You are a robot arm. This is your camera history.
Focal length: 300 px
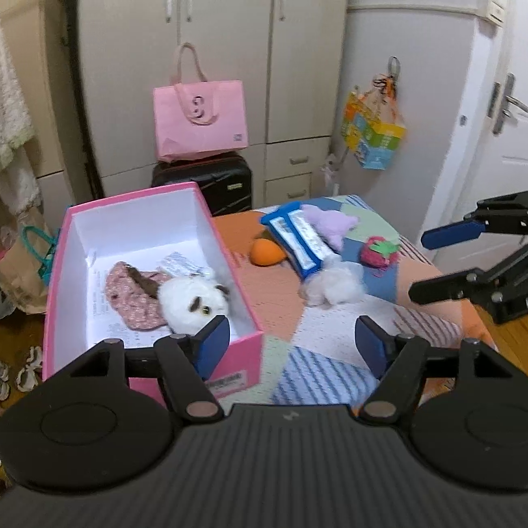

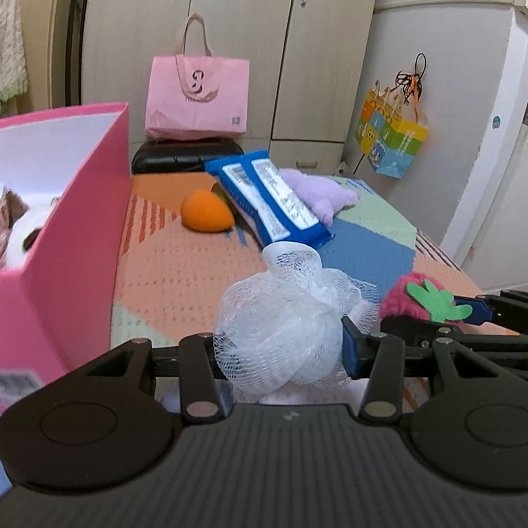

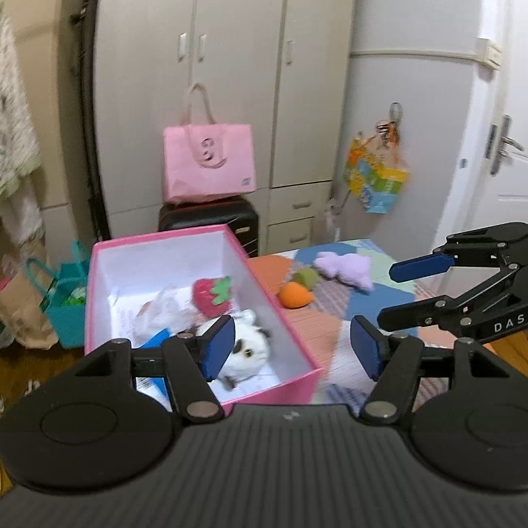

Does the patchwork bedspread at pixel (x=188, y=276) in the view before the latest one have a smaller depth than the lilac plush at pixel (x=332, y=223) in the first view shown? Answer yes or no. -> yes
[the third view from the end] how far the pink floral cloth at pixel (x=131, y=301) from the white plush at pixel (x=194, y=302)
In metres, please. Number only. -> 0.097
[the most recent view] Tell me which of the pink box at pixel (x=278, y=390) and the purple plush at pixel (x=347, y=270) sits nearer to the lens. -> pink box
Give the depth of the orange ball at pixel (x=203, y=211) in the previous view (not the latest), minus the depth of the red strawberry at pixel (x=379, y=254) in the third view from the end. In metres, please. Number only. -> -0.189
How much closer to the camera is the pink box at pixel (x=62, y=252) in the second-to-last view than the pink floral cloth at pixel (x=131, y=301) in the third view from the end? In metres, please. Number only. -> 0.243
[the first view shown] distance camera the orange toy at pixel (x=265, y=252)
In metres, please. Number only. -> 0.453
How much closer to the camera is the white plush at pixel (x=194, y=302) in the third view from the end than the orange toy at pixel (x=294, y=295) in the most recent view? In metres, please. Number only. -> 0.143
